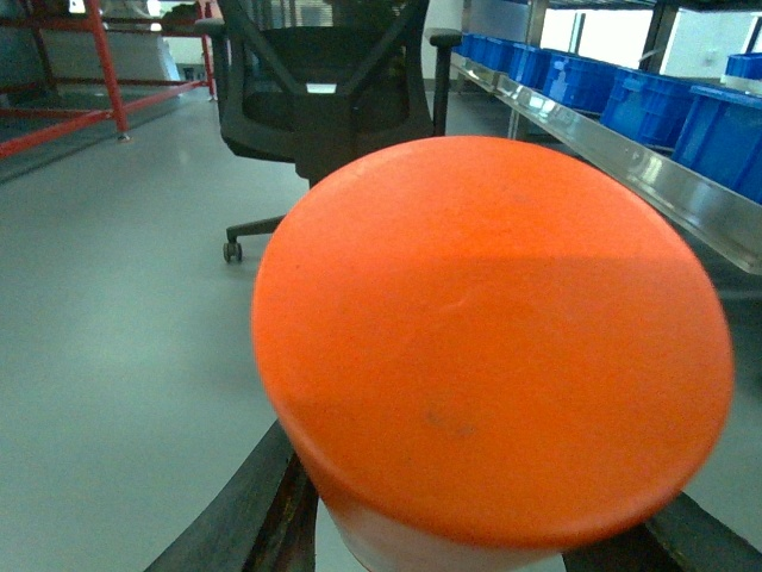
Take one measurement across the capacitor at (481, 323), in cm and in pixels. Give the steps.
Real span ≈ 6.1 cm
Edges: (399, 144), (584, 545)
Span in the image = √((584 − 399)² + (545 − 144)²) = 442 px
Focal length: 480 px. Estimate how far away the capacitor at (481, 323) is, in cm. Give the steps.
Depth = focal length × real span ÷ span in the image = 480 × 6.1 ÷ 442 = 6.6 cm
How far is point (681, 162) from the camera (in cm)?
104.3
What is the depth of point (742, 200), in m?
0.83
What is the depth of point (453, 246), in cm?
7.3
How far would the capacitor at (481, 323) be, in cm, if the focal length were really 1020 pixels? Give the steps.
Depth = focal length × real span ÷ span in the image = 1020 × 6.1 ÷ 442 = 14.1 cm
